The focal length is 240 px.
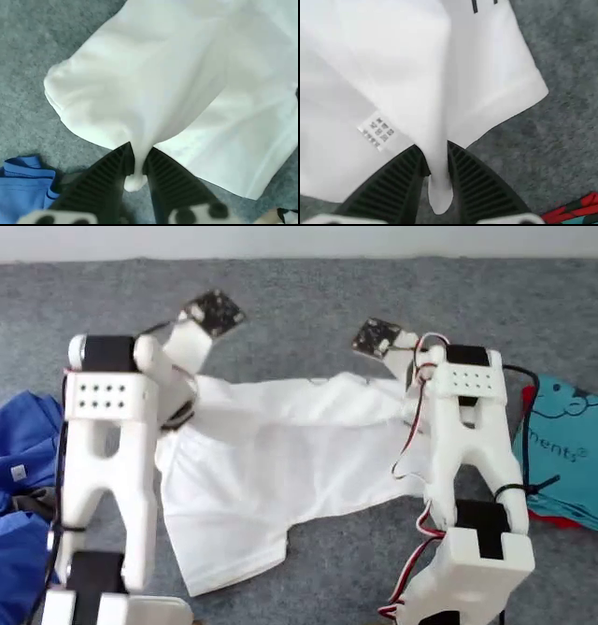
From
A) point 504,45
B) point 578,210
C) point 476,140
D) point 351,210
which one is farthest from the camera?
point 578,210

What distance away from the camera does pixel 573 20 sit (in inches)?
6.28

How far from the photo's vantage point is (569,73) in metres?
0.173

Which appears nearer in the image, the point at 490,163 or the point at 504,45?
the point at 504,45

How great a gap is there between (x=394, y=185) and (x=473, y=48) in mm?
91

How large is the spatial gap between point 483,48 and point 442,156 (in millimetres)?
70

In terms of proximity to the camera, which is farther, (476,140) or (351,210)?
(476,140)

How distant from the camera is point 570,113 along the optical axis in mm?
184

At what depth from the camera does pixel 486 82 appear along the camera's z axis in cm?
15.4

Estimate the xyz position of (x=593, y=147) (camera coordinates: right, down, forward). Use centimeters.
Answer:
(12.1, 3.0, 20.0)

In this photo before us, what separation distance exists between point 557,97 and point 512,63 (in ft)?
0.170

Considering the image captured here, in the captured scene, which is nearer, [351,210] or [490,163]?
[351,210]

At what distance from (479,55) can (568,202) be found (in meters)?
0.163

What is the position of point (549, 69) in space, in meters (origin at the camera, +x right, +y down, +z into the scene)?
(0.071, -0.030, 0.169)

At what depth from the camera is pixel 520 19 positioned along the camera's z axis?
154mm

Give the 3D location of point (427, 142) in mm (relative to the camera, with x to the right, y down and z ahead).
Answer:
(-11, 16, 127)

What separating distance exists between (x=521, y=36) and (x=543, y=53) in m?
0.023

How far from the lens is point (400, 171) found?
0.104 metres

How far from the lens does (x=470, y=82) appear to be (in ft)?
0.499

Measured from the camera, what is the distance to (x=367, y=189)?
9.1 cm

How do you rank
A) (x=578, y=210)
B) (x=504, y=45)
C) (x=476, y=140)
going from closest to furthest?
1. (x=504, y=45)
2. (x=476, y=140)
3. (x=578, y=210)

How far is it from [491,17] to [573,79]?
0.265 feet

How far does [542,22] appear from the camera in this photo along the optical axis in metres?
0.157
